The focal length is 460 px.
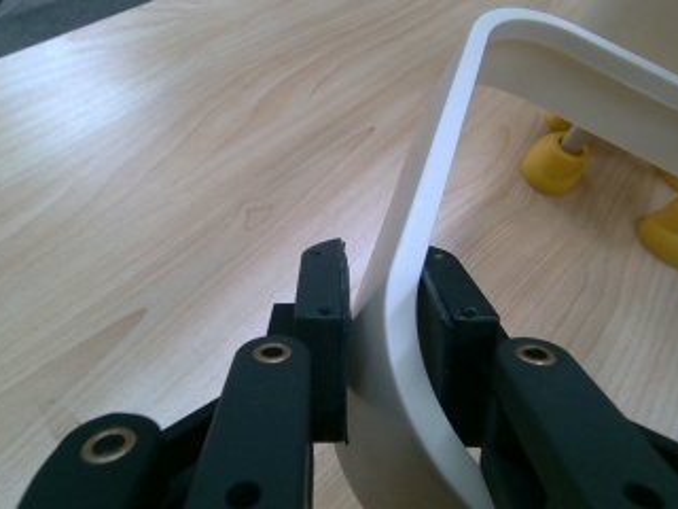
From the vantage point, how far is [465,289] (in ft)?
0.28

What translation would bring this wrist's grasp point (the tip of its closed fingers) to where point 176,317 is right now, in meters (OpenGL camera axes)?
(-0.083, -0.021, -0.096)

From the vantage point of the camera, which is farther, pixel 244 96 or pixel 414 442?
pixel 244 96

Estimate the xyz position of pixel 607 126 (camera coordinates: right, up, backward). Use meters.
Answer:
(0.117, 0.056, -0.201)

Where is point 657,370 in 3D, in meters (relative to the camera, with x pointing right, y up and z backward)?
(0.163, -0.059, -0.235)

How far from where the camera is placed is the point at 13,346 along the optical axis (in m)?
0.19

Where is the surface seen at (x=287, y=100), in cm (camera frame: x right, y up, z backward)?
(-3.4, 9.9, -29.6)

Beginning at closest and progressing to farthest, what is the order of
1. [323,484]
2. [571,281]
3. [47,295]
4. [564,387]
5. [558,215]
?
1. [564,387]
2. [323,484]
3. [47,295]
4. [571,281]
5. [558,215]

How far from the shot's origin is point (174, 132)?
0.874 feet

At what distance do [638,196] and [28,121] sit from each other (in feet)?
1.23

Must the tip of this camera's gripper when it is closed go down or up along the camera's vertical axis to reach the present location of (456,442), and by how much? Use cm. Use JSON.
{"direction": "down", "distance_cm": 2.1}

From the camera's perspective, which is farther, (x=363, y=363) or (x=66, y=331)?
(x=66, y=331)

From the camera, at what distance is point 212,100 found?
28.5 cm

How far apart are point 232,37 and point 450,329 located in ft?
1.02

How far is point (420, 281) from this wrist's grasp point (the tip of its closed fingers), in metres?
0.03

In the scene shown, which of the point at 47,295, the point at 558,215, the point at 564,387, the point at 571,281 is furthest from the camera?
the point at 558,215

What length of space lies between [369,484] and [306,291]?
0.127 feet

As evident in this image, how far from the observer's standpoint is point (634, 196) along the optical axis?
301mm

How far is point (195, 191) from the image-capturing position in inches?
9.72

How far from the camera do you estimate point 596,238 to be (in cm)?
27.7

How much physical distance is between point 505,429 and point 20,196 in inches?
9.90

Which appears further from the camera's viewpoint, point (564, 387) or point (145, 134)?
point (145, 134)

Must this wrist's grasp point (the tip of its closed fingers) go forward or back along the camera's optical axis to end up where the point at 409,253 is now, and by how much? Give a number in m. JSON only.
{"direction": "back", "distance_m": 0.024}

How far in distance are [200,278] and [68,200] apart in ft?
0.27

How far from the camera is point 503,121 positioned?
1.048ft

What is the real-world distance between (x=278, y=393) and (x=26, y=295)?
193mm

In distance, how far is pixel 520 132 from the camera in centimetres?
31.7
